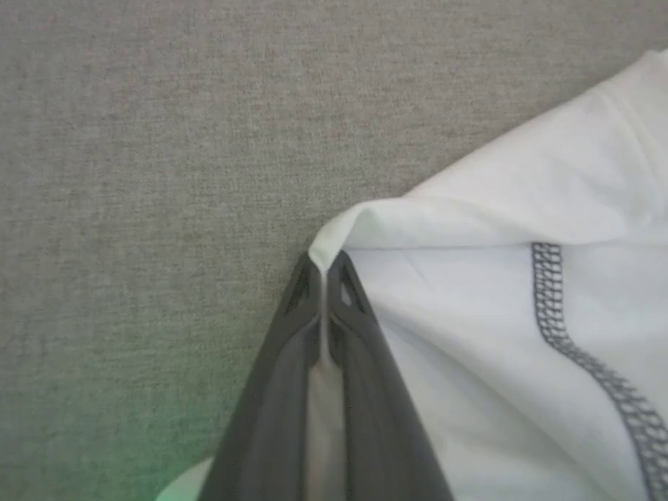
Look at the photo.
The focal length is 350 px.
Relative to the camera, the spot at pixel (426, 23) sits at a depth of 13 cm.
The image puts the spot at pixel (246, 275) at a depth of 10 cm.
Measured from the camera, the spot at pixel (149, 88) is 11 cm away.
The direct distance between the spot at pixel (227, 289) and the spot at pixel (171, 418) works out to 4 cm.
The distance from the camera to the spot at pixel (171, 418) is 9 cm.
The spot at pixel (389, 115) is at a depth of 12 cm.
